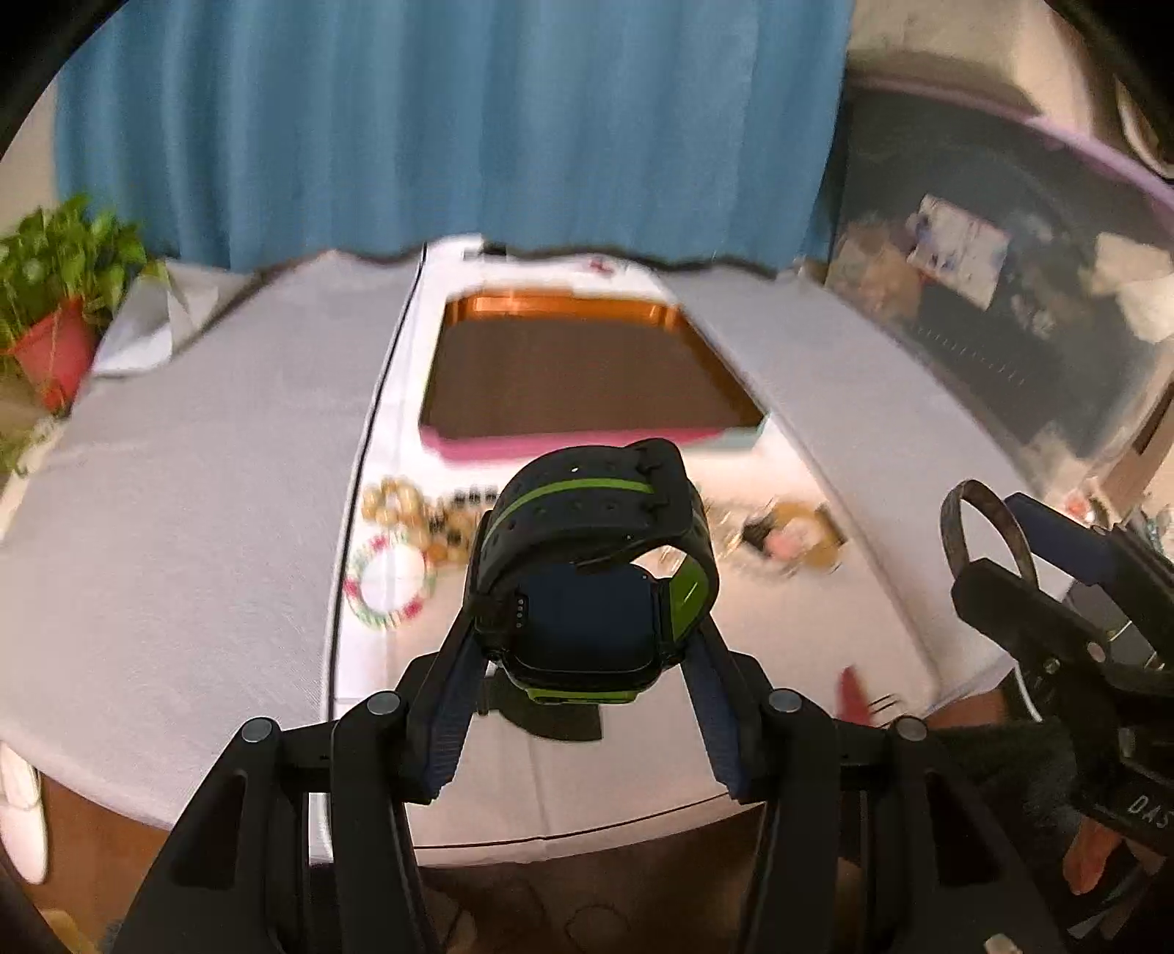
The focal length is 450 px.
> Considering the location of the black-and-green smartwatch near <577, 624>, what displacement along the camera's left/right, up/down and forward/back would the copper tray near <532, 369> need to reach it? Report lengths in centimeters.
right by 4.1, down by 14.0, back by 25.5
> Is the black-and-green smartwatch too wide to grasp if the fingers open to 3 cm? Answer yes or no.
Yes.
